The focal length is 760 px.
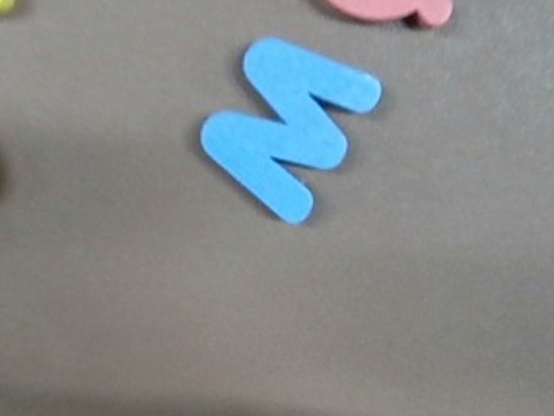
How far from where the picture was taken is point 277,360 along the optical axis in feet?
0.61

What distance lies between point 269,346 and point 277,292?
0.01m

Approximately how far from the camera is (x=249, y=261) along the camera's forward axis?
0.18 meters

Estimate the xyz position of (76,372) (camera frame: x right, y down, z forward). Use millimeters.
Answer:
(-50, 41, 185)

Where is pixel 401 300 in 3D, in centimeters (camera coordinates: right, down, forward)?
(3.0, 2.3, 18.8)

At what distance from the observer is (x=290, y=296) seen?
18.6 cm

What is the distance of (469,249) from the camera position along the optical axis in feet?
0.61

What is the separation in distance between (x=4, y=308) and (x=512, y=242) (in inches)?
4.94

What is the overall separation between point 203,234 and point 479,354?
7.5 centimetres

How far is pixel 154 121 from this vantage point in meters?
0.18

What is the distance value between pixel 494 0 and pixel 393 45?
0.084 feet

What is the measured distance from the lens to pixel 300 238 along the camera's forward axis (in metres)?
0.18

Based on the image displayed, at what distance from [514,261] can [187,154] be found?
3.30 inches

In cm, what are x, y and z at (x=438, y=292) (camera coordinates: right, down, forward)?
(3.9, 2.1, 18.8)

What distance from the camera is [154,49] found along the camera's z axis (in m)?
0.18

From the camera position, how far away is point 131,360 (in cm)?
18.5

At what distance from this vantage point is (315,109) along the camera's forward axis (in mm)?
173

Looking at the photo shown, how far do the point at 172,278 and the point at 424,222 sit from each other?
63 millimetres
